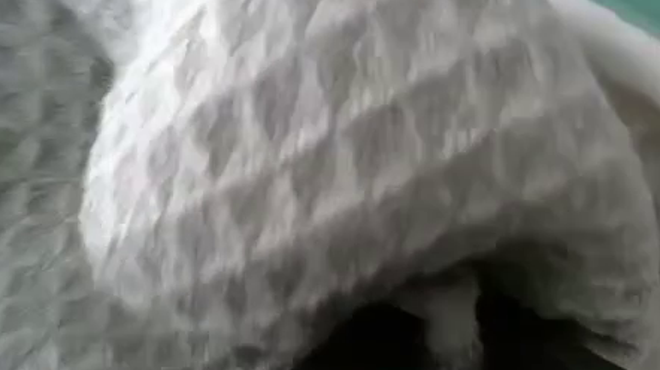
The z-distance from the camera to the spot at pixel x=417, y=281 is 3 inches.
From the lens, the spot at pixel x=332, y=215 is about 3 inches away.
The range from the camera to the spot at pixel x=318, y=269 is 3 inches.
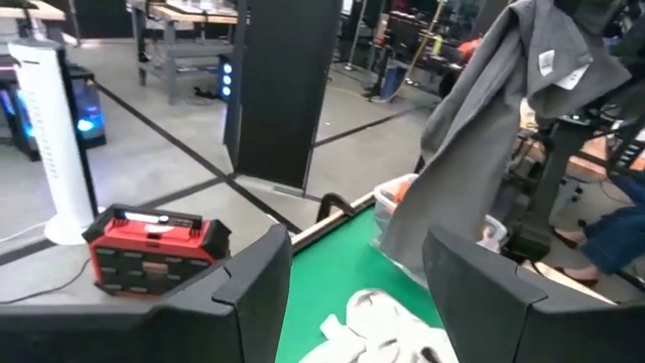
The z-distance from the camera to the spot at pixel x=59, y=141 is 57 inches.
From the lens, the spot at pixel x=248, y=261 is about 3 inches away.
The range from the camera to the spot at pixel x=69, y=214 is 65 inches.
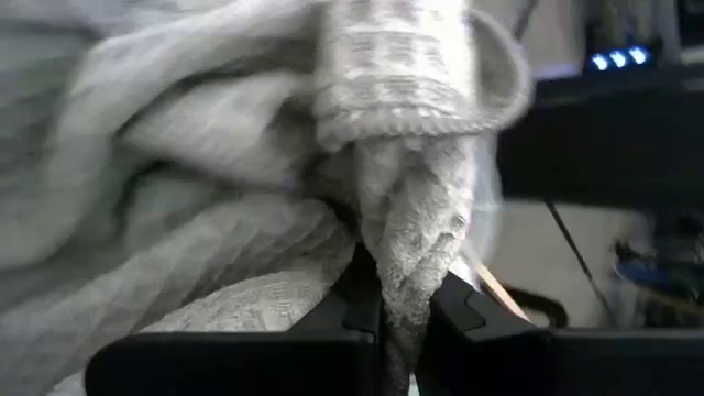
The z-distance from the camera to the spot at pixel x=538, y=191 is 70 inches.
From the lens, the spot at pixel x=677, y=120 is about 55 inches away.
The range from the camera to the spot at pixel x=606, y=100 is 62 inches.
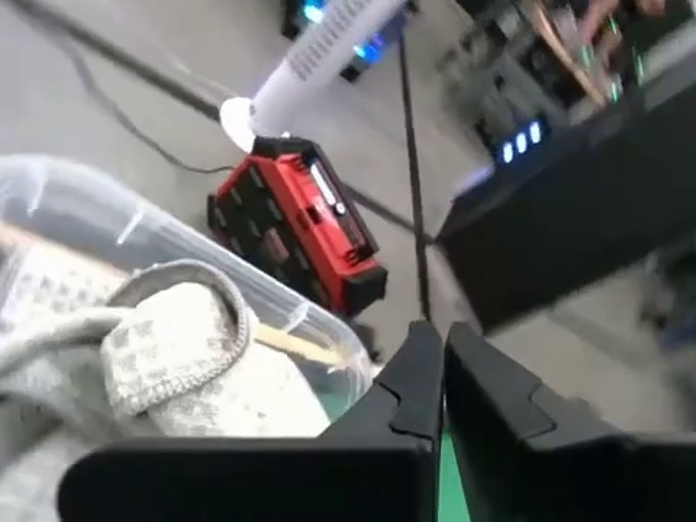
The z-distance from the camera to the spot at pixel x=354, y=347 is 10 inches.
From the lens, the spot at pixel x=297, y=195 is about 50 inches away.
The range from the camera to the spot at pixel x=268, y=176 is 51 inches.
